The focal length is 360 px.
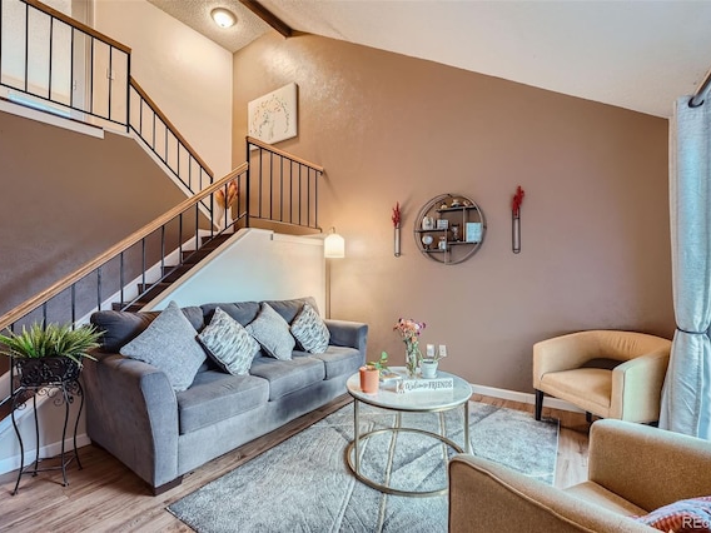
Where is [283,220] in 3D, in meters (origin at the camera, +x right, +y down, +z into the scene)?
(-1.00, -0.64, 5.10)

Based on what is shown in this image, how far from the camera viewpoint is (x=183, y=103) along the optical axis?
531 centimetres

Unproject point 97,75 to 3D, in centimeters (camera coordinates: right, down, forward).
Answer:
(-312, -231, 446)

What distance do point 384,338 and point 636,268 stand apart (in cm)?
245

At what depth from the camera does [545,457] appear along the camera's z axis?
2342 mm

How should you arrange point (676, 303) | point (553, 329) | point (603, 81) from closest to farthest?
point (676, 303), point (603, 81), point (553, 329)

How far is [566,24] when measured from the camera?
211 cm

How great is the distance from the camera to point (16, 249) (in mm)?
3006

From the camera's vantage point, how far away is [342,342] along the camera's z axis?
3642 millimetres

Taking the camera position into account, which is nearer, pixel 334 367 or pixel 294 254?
pixel 334 367

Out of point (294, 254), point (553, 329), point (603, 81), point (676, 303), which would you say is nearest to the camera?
point (676, 303)

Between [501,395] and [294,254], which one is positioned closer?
[501,395]

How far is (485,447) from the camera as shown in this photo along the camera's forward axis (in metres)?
2.49

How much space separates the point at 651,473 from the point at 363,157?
12.7ft

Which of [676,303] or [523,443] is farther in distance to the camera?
[523,443]

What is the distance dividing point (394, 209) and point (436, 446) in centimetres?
243

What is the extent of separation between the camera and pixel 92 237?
3506 millimetres

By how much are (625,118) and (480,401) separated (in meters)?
2.68

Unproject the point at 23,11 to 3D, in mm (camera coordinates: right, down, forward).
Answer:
(-3891, -2985, 4348)

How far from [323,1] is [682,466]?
442 centimetres

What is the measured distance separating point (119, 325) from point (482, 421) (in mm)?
2759

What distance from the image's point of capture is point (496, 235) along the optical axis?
345 centimetres

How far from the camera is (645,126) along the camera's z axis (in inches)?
110
